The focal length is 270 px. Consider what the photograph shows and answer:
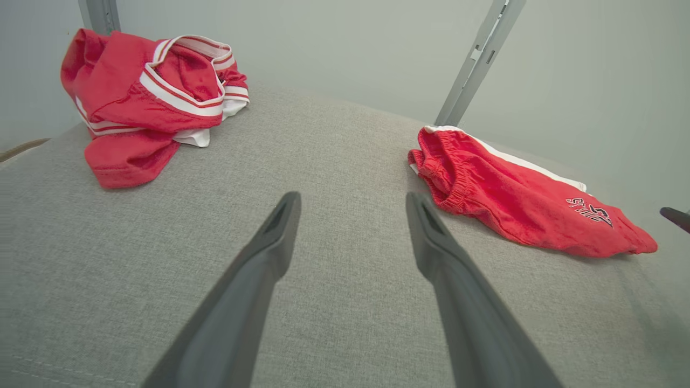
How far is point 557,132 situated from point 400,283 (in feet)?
2.989

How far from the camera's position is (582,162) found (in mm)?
886

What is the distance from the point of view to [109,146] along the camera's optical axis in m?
0.228

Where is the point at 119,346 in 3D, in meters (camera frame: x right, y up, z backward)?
(-0.144, -0.103, -0.160)

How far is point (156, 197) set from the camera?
0.229 meters

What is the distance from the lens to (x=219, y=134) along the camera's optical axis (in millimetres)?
312

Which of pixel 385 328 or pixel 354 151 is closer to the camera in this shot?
pixel 385 328

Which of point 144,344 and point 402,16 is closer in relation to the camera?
point 144,344

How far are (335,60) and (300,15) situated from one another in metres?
0.140

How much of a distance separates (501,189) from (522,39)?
62.3cm

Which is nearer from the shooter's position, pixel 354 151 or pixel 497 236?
pixel 497 236

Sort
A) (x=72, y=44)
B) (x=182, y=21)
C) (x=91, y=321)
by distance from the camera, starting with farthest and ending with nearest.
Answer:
(x=182, y=21), (x=72, y=44), (x=91, y=321)

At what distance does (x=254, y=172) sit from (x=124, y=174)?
11.0 cm

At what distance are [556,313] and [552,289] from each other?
2.6 cm

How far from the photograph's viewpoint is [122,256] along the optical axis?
0.190 metres

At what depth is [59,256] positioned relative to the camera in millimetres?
179

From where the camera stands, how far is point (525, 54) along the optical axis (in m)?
0.705

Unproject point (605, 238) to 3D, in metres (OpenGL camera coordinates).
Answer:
(0.297, -0.060, -0.288)

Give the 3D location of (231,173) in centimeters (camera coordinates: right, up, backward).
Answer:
(-11.6, 1.3, -26.9)

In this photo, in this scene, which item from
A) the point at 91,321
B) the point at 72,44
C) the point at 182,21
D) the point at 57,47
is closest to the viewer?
the point at 91,321

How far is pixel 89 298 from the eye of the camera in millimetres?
169

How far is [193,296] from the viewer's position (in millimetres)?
185
